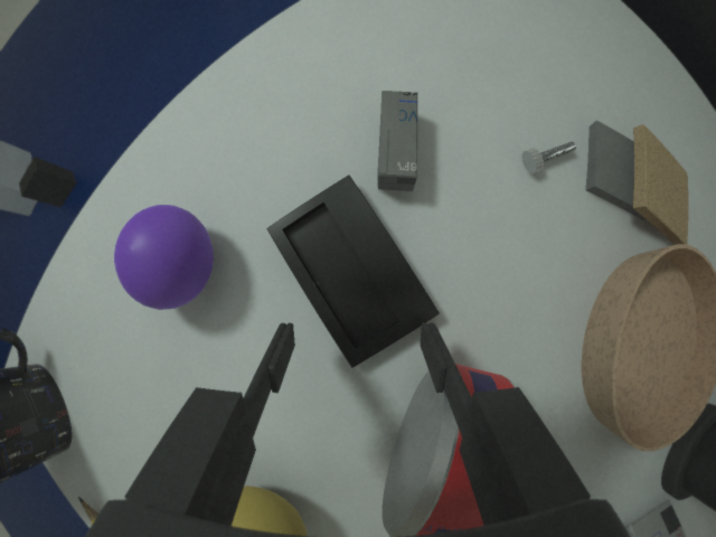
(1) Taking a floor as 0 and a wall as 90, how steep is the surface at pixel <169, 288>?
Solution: 57°
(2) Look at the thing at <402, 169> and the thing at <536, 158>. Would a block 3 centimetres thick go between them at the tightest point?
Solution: yes
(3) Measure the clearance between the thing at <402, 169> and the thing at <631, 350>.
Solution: 13 centimetres
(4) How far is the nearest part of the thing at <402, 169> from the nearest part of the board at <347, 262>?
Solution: 1 centimetre
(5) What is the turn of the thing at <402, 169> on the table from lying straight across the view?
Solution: 86°
